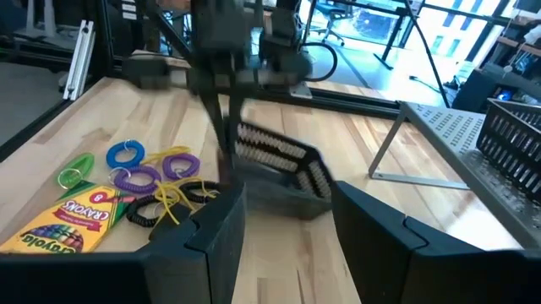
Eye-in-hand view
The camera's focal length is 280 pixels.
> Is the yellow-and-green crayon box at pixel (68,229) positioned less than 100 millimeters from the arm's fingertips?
No.
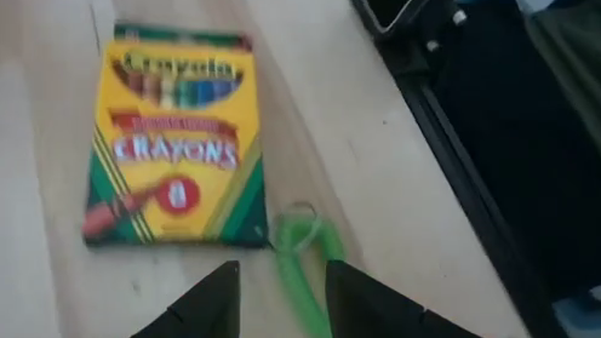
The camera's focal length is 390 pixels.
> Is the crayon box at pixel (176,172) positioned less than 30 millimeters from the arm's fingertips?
No.
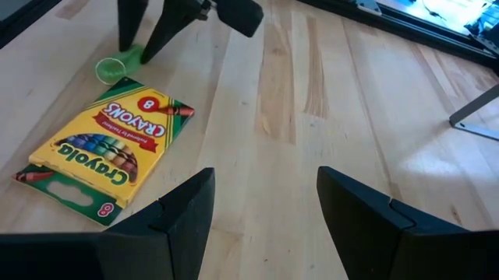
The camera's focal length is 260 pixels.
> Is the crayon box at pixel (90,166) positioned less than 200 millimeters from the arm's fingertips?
Yes.
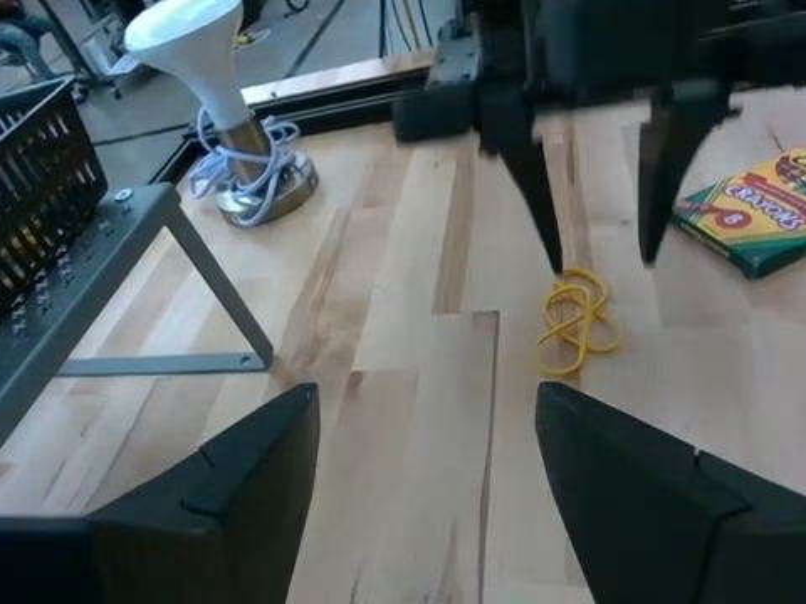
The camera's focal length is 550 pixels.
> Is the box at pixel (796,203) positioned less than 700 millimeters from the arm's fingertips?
Yes.
